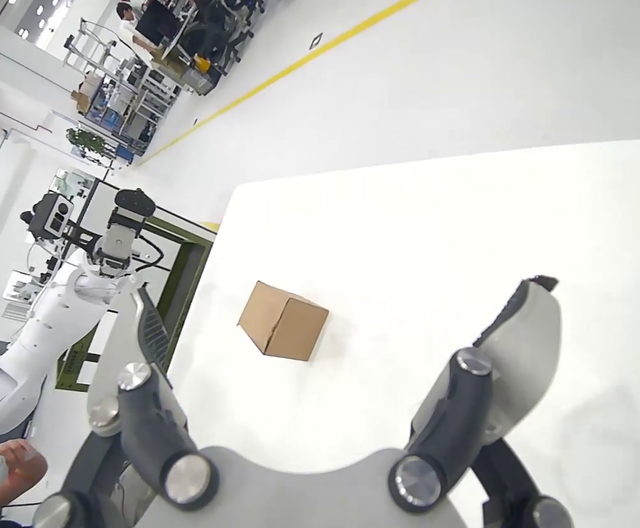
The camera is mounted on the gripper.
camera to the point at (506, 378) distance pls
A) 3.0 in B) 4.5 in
A) 3.0 in
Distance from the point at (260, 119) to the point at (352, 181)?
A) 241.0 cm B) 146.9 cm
A) 241.0 cm
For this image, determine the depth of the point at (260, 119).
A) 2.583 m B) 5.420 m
A) 2.583 m
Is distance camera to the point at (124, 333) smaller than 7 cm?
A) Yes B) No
B) No
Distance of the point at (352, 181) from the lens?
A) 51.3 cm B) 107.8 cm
A) 51.3 cm
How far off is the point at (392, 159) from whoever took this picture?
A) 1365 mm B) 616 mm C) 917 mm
A) 1365 mm
